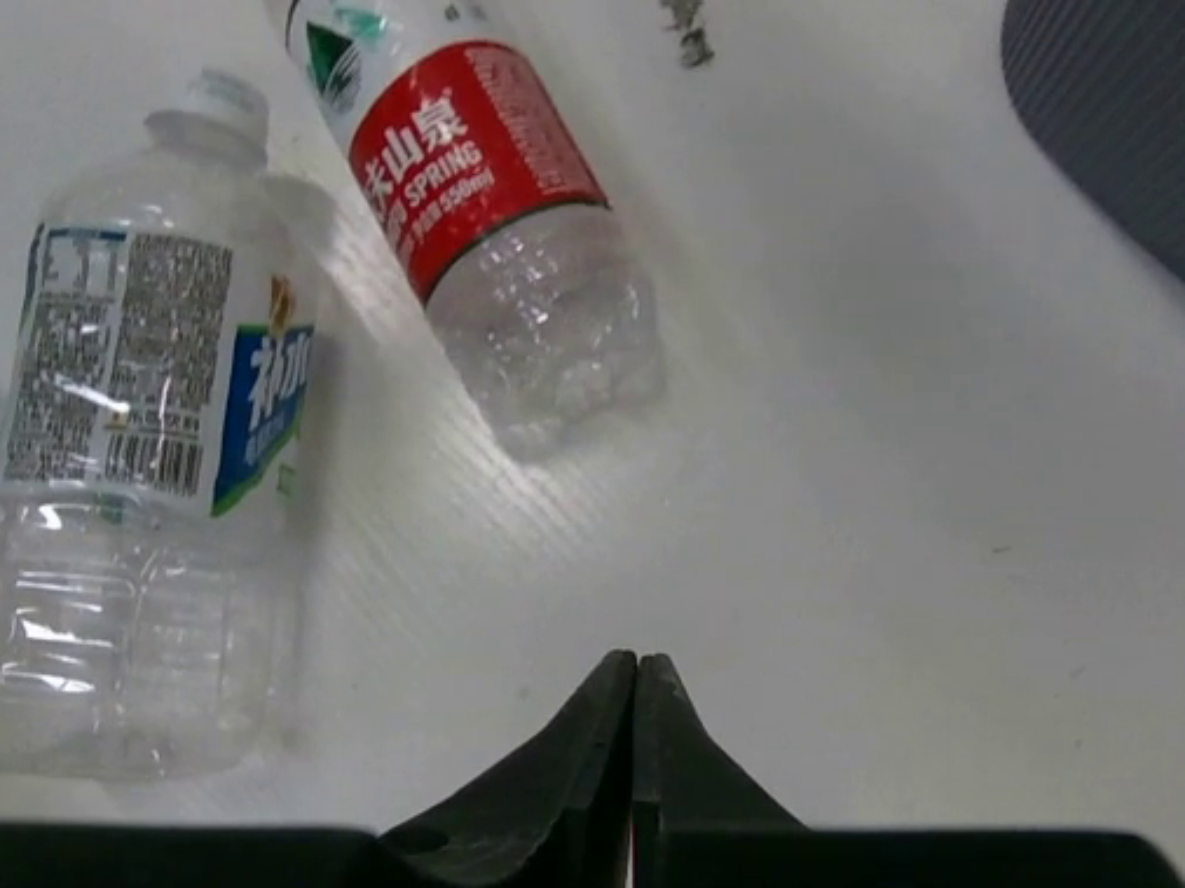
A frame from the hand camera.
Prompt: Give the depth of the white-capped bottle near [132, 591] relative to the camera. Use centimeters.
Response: Roughly 22.5 centimeters

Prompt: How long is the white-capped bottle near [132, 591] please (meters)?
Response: Roughly 0.192 meters

